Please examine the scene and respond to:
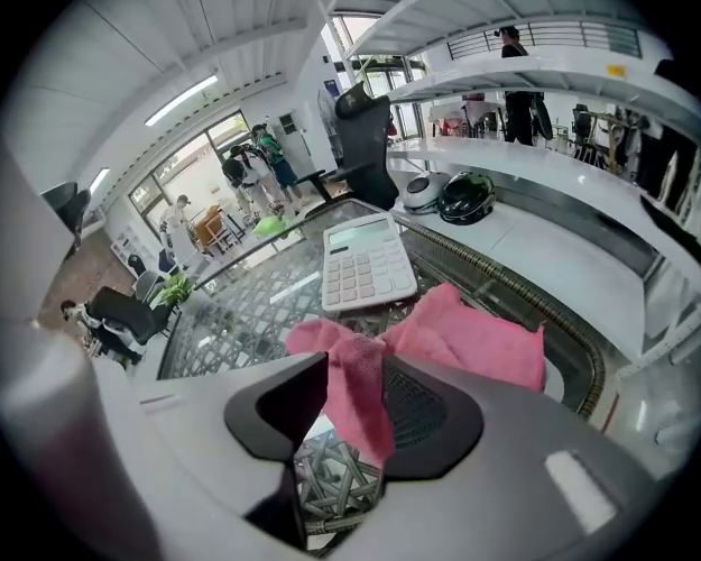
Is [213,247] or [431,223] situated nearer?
[431,223]

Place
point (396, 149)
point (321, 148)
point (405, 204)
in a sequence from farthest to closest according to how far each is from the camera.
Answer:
point (321, 148) → point (405, 204) → point (396, 149)

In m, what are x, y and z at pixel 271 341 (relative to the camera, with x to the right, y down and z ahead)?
(-0.114, 0.090, 0.228)

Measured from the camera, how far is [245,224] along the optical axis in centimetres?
358.3

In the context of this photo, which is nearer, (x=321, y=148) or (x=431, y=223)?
(x=431, y=223)

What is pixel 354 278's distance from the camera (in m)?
0.22

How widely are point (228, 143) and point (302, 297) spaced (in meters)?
4.82

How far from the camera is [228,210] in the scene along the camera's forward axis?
2.91 meters

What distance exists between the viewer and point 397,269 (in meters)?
0.20

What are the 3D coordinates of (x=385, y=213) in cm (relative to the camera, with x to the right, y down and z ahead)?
(5.4, -10.3, 24.7)

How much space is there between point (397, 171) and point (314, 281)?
78.27 inches

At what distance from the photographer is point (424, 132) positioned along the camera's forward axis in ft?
3.80

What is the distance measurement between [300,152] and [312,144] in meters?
0.33

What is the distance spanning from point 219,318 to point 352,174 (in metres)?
0.69

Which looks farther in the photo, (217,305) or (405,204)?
(405,204)

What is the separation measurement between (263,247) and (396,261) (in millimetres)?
416

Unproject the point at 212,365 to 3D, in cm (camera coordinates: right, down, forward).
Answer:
(-23.1, 14.5, 22.3)

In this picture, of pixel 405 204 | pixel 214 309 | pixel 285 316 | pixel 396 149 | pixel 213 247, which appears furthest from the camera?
pixel 213 247

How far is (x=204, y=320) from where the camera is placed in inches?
12.35

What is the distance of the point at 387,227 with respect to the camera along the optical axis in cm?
24.3

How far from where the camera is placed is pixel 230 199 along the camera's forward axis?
329.0 cm

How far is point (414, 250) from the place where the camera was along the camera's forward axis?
25.4cm

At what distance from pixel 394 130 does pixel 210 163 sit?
15.786 feet
